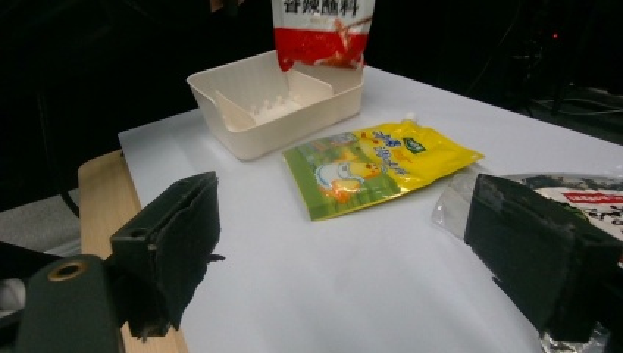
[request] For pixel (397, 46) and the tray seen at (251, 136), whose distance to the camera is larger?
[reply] Pixel (397, 46) lies farther out.
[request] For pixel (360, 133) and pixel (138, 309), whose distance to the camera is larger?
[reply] Pixel (360, 133) lies farther out.
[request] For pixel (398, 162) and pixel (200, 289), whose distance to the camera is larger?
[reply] Pixel (398, 162) lies farther out.
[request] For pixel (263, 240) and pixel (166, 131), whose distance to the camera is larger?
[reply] Pixel (166, 131) lies farther out.
